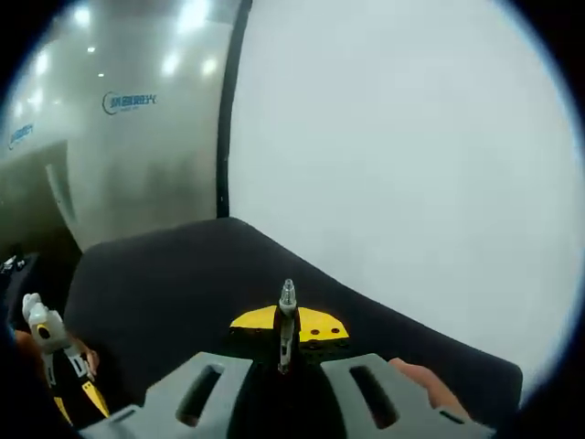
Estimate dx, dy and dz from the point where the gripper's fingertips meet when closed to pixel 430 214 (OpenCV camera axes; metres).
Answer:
(0.238, -0.062, 0.151)

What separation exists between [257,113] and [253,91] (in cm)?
10.2

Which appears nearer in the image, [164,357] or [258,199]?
[164,357]

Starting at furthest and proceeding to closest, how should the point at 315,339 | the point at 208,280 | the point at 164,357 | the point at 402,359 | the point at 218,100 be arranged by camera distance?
the point at 218,100
the point at 208,280
the point at 402,359
the point at 164,357
the point at 315,339

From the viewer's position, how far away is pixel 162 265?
1.423 ft

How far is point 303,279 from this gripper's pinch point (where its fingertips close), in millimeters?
348

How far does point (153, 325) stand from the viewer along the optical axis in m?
0.253

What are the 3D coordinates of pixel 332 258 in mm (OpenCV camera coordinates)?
(104, 101, 468)

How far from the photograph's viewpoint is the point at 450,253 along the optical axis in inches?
10.11

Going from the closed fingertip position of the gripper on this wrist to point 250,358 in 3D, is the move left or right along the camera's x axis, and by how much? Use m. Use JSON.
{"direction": "left", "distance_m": 0.026}

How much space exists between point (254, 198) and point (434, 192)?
1.840 feet

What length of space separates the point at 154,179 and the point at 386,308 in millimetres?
877

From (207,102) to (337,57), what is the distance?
56.9 centimetres

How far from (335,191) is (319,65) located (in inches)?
12.94

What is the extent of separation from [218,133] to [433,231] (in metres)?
0.823

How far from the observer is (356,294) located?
1.348 ft

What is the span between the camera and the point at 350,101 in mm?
345

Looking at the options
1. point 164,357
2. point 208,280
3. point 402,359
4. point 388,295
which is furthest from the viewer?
point 208,280

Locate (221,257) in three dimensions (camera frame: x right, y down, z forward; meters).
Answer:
(-0.197, 0.113, 0.520)

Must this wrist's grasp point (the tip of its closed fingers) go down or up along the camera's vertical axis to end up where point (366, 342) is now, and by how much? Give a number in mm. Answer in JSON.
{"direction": "down", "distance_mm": 171}

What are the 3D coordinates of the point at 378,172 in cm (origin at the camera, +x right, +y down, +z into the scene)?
(17.1, -8.9, 34.1)

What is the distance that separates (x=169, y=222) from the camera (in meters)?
0.718

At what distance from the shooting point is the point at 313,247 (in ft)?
1.679

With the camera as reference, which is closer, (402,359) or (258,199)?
(402,359)

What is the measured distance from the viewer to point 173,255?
48.8 centimetres

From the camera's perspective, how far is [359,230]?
39.8cm

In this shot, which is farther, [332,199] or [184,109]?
[184,109]
